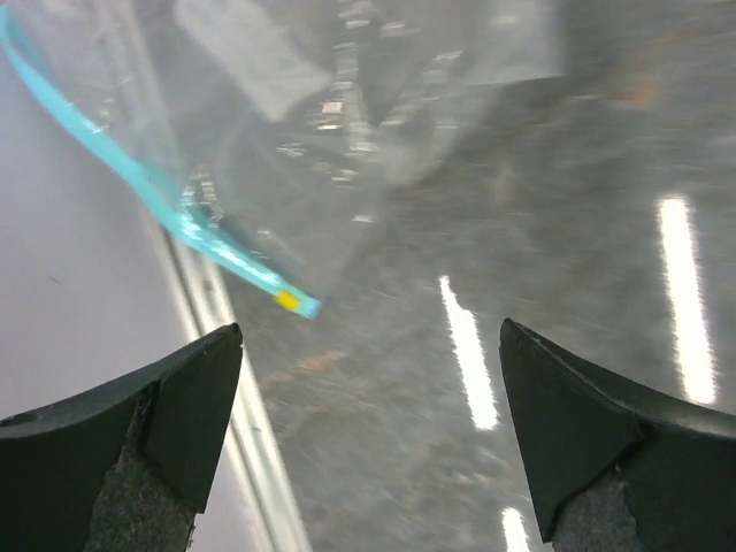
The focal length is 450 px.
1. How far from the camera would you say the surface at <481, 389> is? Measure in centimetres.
around 27.8 centimetres
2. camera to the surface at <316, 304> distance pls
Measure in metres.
around 0.287 metres
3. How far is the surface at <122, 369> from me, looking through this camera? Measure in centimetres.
around 29.8 centimetres
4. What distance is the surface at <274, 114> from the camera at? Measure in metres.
around 0.265 metres
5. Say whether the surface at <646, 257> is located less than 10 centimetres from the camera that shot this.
no
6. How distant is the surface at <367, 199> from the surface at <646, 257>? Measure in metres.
around 0.157 metres
